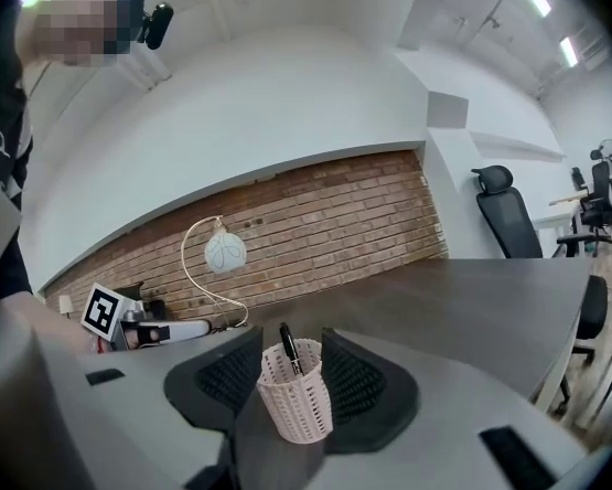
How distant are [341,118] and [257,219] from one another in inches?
29.21

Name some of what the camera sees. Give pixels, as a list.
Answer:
- holder [297,406]

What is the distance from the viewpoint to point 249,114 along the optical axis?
0.805 meters

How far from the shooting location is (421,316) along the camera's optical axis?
0.324 meters

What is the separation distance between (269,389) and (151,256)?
124.2 centimetres

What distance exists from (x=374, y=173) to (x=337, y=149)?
28.7 centimetres

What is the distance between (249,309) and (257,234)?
407 millimetres

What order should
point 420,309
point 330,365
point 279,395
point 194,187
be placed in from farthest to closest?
1. point 194,187
2. point 420,309
3. point 279,395
4. point 330,365

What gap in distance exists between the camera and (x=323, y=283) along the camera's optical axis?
867mm

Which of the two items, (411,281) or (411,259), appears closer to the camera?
(411,281)

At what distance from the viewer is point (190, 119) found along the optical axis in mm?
801

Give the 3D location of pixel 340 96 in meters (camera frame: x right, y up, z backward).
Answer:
(0.219, 0.908, -0.824)

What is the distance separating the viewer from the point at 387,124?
0.813 meters

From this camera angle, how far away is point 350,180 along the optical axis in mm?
920

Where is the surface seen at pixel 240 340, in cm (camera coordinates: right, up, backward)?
(-3.6, -5.3, -8.1)

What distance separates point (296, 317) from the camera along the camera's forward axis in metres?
0.555

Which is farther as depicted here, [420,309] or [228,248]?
[228,248]

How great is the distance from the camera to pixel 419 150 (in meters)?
0.894
